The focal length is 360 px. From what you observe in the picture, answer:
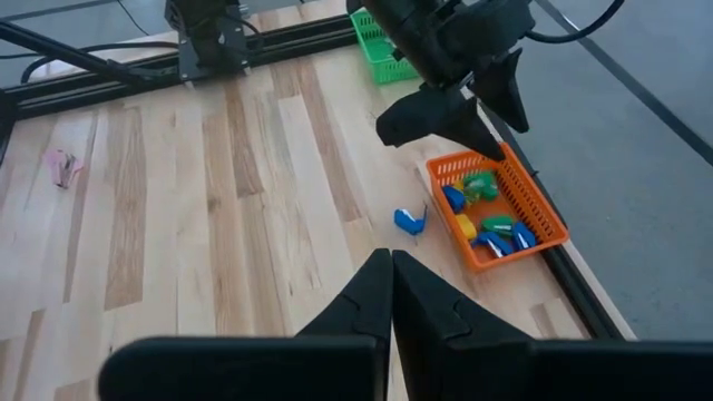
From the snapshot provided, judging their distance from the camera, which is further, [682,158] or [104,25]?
[104,25]

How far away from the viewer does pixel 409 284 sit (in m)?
0.081

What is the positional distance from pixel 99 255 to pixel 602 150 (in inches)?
72.45

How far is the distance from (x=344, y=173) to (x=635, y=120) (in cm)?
177.7

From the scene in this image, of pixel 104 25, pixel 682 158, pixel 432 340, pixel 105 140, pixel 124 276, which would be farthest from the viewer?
pixel 104 25

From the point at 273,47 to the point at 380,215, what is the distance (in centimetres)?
41.4

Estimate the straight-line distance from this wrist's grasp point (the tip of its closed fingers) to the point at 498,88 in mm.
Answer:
313

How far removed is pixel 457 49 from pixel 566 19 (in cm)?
234.3

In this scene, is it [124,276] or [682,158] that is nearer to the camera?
[124,276]

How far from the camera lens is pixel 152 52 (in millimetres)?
711

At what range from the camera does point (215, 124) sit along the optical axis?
602 millimetres

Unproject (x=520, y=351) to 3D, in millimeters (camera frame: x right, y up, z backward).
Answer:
(17, -15, -37)

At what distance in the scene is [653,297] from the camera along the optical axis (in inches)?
48.76

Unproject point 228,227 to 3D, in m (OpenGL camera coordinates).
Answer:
(-0.175, -0.035, -0.494)

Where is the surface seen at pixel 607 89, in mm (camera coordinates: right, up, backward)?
(1256, 564, -1797)

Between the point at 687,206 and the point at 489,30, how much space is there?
5.439 feet

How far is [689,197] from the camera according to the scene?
1.442 metres

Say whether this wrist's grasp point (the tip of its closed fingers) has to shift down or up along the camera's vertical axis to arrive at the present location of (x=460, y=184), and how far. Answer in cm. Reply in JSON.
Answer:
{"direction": "up", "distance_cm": 4.3}

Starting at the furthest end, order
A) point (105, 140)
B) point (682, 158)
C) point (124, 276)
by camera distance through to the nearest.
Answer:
point (682, 158), point (105, 140), point (124, 276)

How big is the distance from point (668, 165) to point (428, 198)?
5.292 feet

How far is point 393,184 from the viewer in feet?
1.696

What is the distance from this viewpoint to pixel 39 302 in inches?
17.70

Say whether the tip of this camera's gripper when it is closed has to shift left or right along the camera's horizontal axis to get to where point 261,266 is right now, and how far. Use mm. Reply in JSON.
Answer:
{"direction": "left", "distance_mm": 132}

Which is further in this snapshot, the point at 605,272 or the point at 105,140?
the point at 605,272

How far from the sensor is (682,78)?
1.802 metres

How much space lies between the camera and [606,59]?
1.914 meters

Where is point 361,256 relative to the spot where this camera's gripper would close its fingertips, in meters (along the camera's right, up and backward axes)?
(-0.005, -0.051, -0.351)
